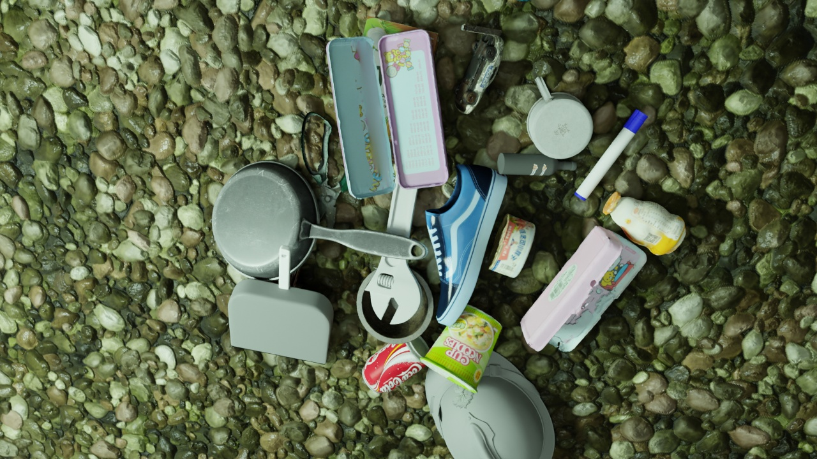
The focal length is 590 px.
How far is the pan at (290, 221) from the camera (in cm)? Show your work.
Edges: (254, 162), (421, 259)
Physical span ≈ 28.9 cm
Span in the image = √((421 − 254)² + (259 − 162)²) = 193 px
Depth = focal length × physical span / span in the image = 590 × 28.9 / 193 = 88.3 cm
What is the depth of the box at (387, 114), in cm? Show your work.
Edges: (365, 36), (387, 193)
Physical span ≈ 21.5 cm
Span in the image = √((387 − 365)² + (193 − 36)²) = 159 px
Depth = focal length × physical span / span in the image = 590 × 21.5 / 159 = 79.8 cm
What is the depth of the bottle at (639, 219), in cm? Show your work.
Edges: (607, 200), (681, 243)
Physical span ≈ 12.1 cm
Span in the image = √((681 − 607)² + (243 − 200)²) = 86 px
Depth = focal length × physical span / span in the image = 590 × 12.1 / 86 = 83.0 cm
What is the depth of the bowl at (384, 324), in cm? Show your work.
Edges: (356, 307), (433, 307)
Physical span ≈ 12.1 cm
Span in the image = 433 − 356 = 77 px
Depth = focal length × physical span / span in the image = 590 × 12.1 / 77 = 92.7 cm
